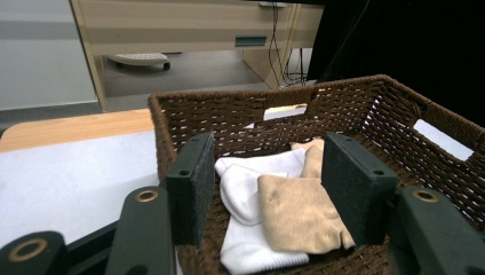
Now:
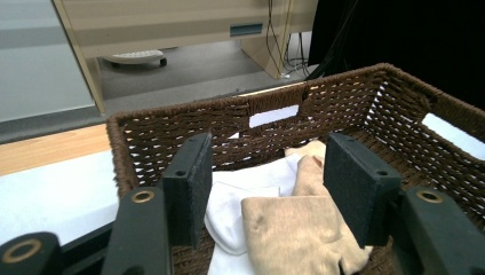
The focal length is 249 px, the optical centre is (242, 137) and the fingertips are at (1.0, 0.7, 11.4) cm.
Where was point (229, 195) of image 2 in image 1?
[244, 175]
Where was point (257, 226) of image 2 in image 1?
[272, 199]
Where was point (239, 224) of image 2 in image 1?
[253, 199]
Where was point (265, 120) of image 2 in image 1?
[277, 115]
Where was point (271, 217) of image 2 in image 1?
[283, 193]
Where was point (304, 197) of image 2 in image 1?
[311, 179]
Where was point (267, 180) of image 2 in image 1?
[276, 167]
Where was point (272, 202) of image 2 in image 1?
[284, 181]
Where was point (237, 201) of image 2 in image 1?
[252, 180]
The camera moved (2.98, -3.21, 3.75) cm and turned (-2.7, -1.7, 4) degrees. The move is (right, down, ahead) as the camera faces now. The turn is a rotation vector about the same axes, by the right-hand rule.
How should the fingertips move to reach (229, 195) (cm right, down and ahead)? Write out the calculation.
In image 1: (244, 175)
Lens distortion: small
Without the rotation = (244, 175) rotated by (2.7, 1.7, -4) degrees = (254, 163)
Parallax in y = 163 - 195 = -32 px
Pixels from centre = 163 - 137 = 26 px
Depth = (focal length * move down - pixels from centre * move ahead) / parallax = (249 * (-3.21) - 26 * 3.75) / (-32) = (-799.29 - 97.5) / (-32) = -896.79 / (-32) = 28.0 cm
Right of the camera = (x - centre x) * depth / focal length = (229 - 242) * 28.0 / 249 = -1.5 cm
Down from the camera = (y - centre y) * depth / focal length = (195 - 137) * 28.0 / 249 = 6.5 cm
Offset = (right, down, depth) - fingertips = (-1.5, 6.5, 28.0) - (1.0, 0.7, 11.4) = (-2.5, 5.8, 16.6) cm
Is that point where the fingertips would close? no
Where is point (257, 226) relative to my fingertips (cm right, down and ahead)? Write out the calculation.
In image 1: (272, 199)
Lens distortion: small
Without the rotation = (272, 199) rotated by (2.7, 1.7, -4) degrees = (283, 184)
Parallax in y = 184 - 226 = -42 px
Pixels from centre = 184 - 137 = 47 px
Depth = (focal length * move down - pixels from centre * move ahead) / parallax = (249 * (-3.21) - 47 * 3.75) / (-42) = (-799.29 - 176.25) / (-42) = -975.54 / (-42) = 23.2 cm
Right of the camera = (x - centre x) * depth / focal length = (257 - 242) * 23.2 / 249 = 1.4 cm
Down from the camera = (y - centre y) * depth / focal length = (226 - 137) * 23.2 / 249 = 8.3 cm
Offset = (right, down, depth) - fingertips = (1.4, 8.3, 23.2) - (1.0, 0.7, 11.4) = (0.4, 7.6, 11.8) cm
Is that point where the fingertips would close? no
